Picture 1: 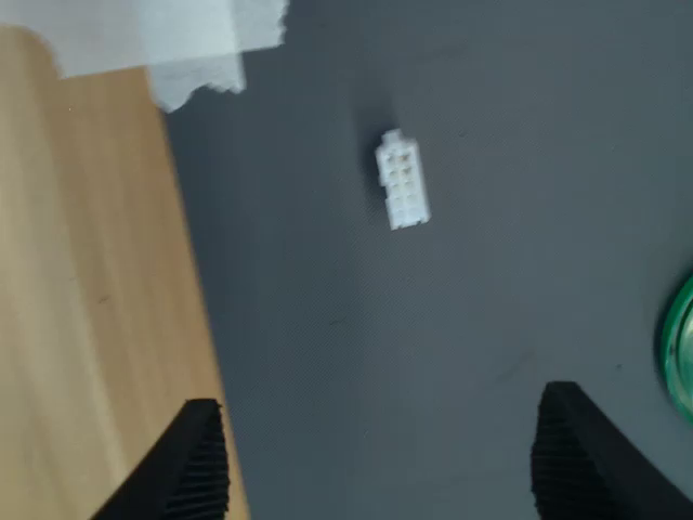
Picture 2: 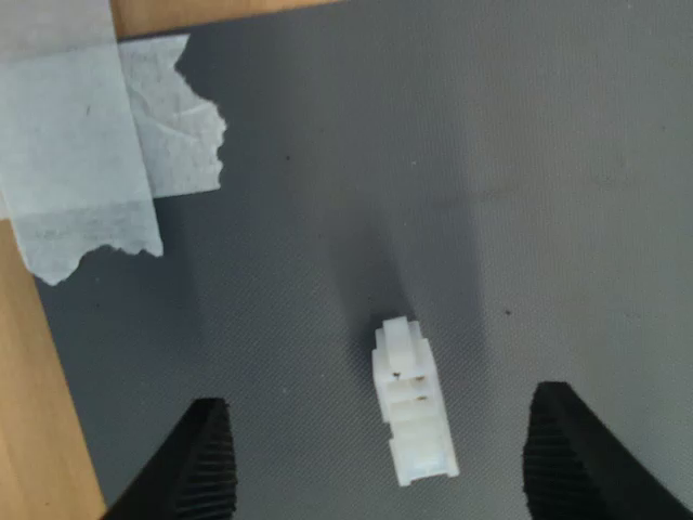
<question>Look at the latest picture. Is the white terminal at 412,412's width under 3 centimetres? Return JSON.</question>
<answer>{"answer": true}</answer>
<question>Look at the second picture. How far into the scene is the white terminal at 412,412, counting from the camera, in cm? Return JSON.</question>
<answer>{"answer_cm": 12.5}</answer>
